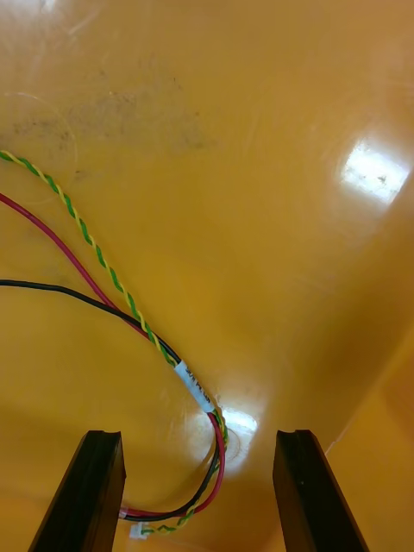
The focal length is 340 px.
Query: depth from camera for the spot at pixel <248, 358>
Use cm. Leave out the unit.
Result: 12.8
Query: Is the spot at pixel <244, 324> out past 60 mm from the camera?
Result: yes
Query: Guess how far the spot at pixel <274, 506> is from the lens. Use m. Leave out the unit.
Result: 0.151
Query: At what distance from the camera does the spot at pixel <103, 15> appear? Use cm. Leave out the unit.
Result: 9.4
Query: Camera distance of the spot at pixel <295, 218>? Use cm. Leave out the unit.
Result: 11.4
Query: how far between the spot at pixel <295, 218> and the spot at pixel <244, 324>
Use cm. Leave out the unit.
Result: 4.1
